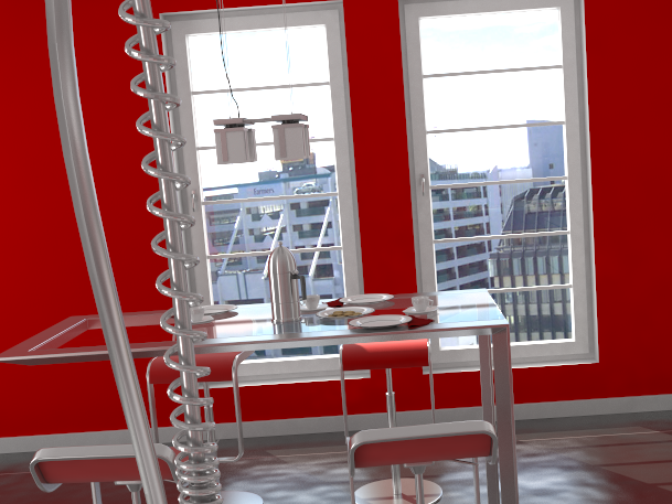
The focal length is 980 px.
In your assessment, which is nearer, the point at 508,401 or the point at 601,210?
the point at 508,401

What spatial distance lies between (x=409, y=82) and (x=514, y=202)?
2.95ft

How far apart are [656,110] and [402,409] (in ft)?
7.17

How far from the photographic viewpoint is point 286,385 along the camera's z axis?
5593 millimetres

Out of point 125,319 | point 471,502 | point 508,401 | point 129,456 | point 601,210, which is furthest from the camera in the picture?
point 601,210

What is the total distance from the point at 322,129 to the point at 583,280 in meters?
1.71

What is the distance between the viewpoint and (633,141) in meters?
5.33

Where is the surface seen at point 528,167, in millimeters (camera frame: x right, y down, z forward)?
(1087, -480, 5506)

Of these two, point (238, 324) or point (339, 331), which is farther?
point (238, 324)

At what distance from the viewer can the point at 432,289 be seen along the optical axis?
5594mm

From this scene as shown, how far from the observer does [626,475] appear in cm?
448

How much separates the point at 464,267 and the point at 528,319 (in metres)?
0.48

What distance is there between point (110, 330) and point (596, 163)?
16.6 ft

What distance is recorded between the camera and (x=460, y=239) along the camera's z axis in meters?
5.56

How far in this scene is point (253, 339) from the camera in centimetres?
323

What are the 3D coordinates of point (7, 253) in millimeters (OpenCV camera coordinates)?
(-1848, 8, 5601)

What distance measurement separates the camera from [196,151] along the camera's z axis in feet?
18.3

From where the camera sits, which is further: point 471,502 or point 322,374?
point 322,374

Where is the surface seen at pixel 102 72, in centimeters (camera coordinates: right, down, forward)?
(-128, -98, 546)

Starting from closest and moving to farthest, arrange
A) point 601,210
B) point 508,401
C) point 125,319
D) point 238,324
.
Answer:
point 508,401 → point 238,324 → point 125,319 → point 601,210

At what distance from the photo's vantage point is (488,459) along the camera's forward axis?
2697mm

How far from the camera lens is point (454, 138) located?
18.1ft

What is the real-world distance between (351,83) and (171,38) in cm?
105
